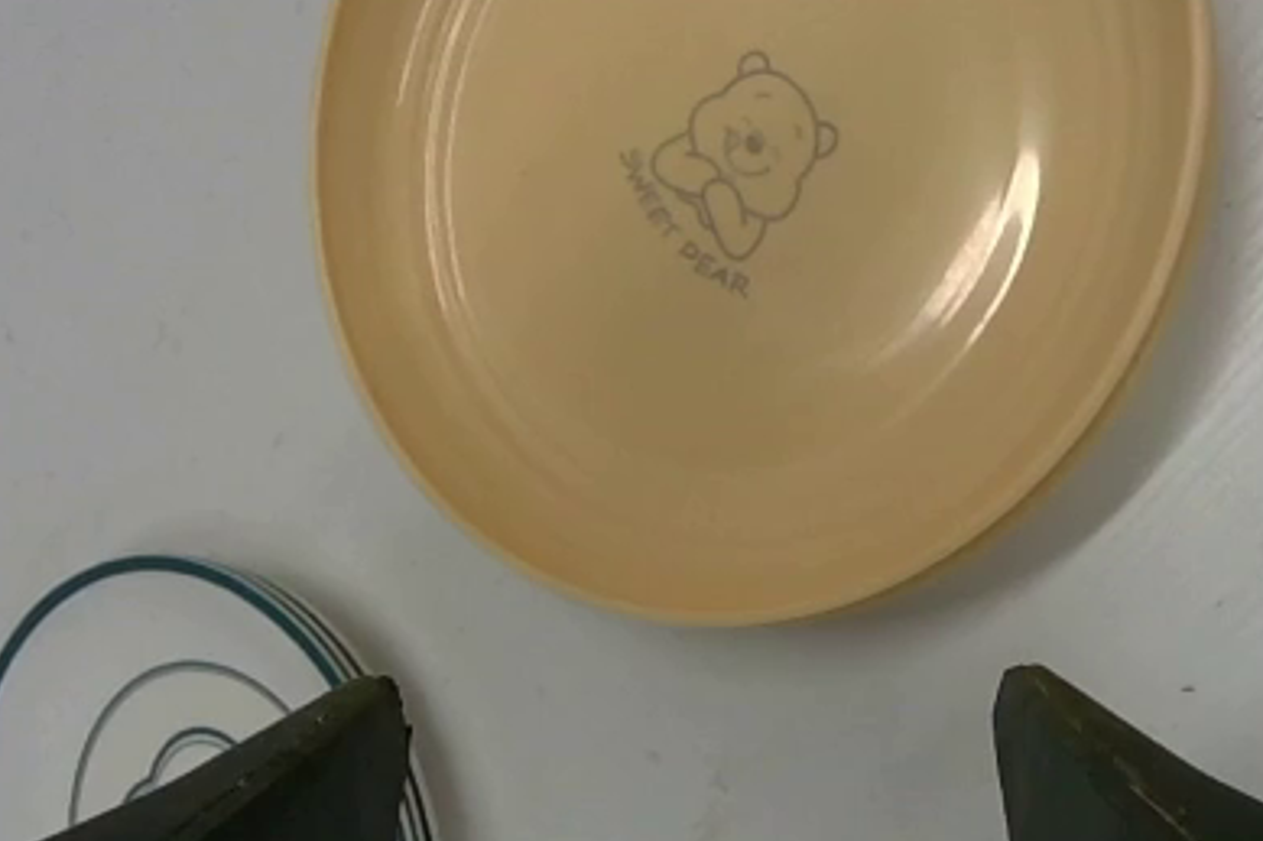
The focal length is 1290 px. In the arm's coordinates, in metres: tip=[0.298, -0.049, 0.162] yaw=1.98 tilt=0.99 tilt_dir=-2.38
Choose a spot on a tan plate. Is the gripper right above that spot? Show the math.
Tan plate: pixel (771, 76)
Where the gripper would land: (1020, 635)
Offset right in the picture ≈ -0.044 m
Offset up in the picture ≈ 0.118 m
Picture right, in the arm's axes = (cos(yaw), sin(yaw)) = (cos(1.98), sin(1.98)) = (-0.398, 0.917)
Picture up, in the arm's axes = (-sin(yaw), cos(yaw)) = (-0.917, -0.398)
Move = offset right × picture right + offset up × picture up = -0.044 × (-0.398, 0.917) + 0.118 × (-0.917, -0.398) = (-0.091, -0.087) m
New position = tip + move = (0.298, -0.049) + (-0.091, -0.087) = (0.207, -0.136) m
Length of the move = √((-0.091)² + (-0.087)²) = 0.126 m
Lined up (within 0.02 m)? 0.126 ≥ 0.02, so no
